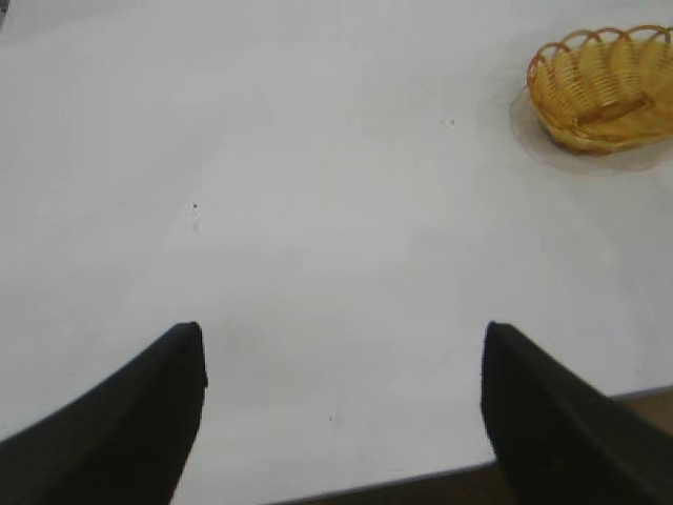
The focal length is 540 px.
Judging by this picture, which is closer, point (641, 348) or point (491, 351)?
point (491, 351)

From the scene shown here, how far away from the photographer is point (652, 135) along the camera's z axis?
1.405 ft

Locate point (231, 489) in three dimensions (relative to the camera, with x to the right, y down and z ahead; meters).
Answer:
(-0.064, 0.145, 0.316)

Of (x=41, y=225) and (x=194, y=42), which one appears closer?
(x=41, y=225)

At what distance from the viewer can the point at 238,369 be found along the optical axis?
354 millimetres

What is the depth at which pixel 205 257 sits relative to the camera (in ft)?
1.31

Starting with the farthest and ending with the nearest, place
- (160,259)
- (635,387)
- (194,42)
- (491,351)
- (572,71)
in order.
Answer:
(194,42)
(572,71)
(160,259)
(635,387)
(491,351)

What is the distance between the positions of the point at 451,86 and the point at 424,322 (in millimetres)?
237

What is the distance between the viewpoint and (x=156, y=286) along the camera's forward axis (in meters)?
0.39

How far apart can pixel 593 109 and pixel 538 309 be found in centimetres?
19.4

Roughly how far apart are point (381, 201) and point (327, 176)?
0.05m

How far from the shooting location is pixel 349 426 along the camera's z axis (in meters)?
0.33

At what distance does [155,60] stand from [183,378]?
0.48 meters

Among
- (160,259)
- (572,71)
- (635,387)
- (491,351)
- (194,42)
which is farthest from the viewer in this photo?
(194,42)

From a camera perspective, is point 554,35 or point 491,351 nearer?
point 491,351

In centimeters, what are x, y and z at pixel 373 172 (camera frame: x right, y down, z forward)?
(2.5, -5.4, 44.4)

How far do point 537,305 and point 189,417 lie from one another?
313 millimetres

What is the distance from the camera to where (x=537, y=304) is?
1.240 feet

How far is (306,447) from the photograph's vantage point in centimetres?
32.8

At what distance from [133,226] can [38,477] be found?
1.224 ft

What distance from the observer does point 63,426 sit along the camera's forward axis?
0.260 feet

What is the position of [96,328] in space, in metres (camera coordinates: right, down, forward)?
(-0.167, 0.061, 0.371)

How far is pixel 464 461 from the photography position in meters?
0.32
